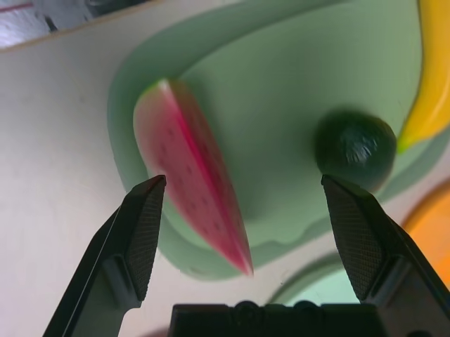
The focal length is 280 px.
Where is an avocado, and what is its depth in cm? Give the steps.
Location: (355, 143)
Opposite edges: (316, 132), (393, 161)
Size in pixels = √((393 − 316)² + (161 − 132)²) = 82 px
Actual size ≈ 6.1 cm
Distance from the camera = focal length × actual size ÷ size in pixels = 280 × 6.1 ÷ 82 = 20.8 cm
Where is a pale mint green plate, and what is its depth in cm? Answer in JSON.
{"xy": [266, 66], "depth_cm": 19.5}
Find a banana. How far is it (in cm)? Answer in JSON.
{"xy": [429, 119], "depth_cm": 24.9}
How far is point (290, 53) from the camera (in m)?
0.20
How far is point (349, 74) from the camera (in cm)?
22.1
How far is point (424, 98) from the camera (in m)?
0.25
